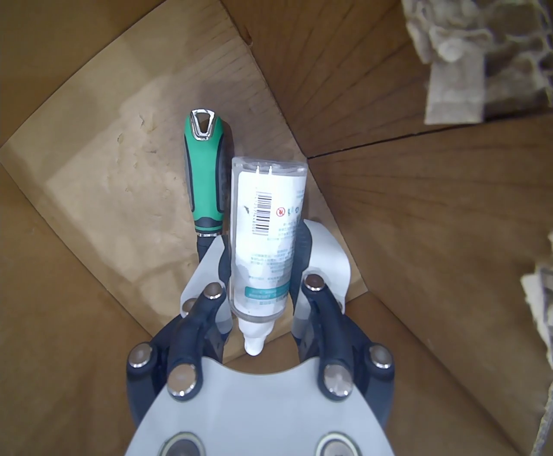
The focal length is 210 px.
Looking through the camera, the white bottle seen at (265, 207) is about 10.7cm away.
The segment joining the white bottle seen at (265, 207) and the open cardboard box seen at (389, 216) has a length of 5.9cm.
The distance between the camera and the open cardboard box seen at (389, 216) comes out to 9.4cm.
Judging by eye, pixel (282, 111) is 15.9cm from the camera.
